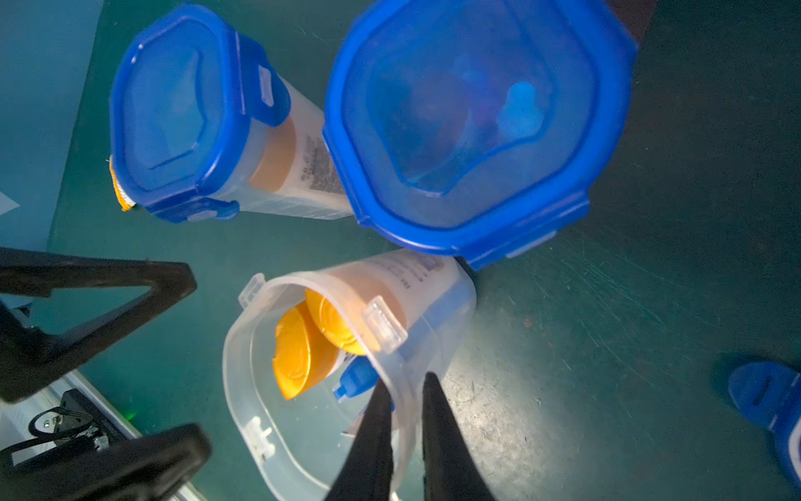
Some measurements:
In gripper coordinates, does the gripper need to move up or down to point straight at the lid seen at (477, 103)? It's up.
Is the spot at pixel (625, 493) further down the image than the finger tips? Yes.
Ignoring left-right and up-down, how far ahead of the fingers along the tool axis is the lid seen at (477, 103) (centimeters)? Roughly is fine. I'd say 3cm.
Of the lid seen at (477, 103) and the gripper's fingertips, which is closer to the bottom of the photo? The gripper's fingertips are nearer the bottom of the photo than the lid seen at (477, 103).
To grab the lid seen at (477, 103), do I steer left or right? Right, as far as I can tell.
